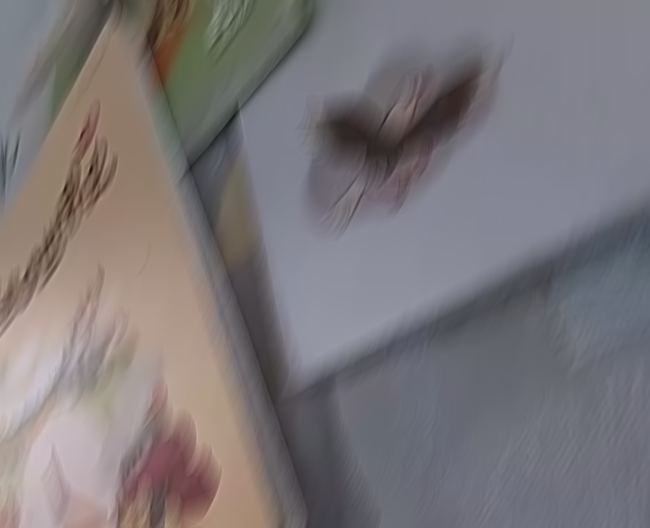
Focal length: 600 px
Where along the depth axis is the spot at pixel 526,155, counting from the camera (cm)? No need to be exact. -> 12
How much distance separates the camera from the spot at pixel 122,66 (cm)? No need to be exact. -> 24
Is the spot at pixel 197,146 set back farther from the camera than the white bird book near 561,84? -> yes
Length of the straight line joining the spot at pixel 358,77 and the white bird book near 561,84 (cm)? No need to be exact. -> 6
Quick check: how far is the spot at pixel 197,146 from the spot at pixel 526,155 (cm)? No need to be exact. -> 13
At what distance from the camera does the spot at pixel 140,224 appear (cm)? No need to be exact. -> 20
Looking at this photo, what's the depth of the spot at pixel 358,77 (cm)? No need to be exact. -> 15
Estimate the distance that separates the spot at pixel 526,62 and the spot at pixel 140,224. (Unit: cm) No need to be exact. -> 13
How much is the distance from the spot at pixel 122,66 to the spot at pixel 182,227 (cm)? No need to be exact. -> 10
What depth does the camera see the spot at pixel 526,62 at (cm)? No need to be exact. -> 12
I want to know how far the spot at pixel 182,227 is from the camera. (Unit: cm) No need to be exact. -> 18
